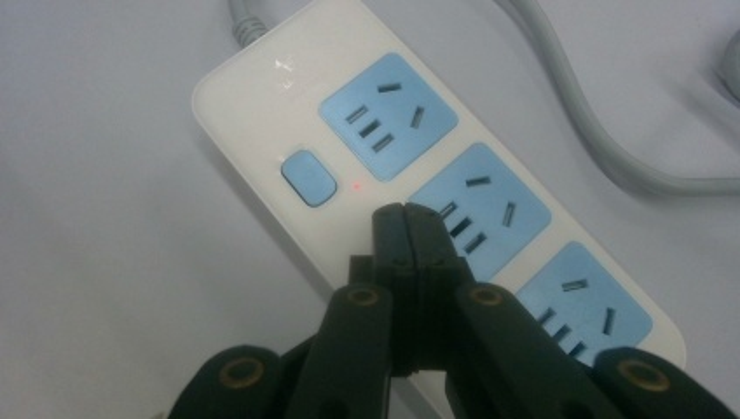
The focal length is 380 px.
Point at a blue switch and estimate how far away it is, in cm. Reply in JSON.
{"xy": [309, 177], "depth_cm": 11.7}
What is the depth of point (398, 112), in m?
0.123
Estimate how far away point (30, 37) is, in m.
0.155
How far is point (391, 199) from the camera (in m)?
0.117
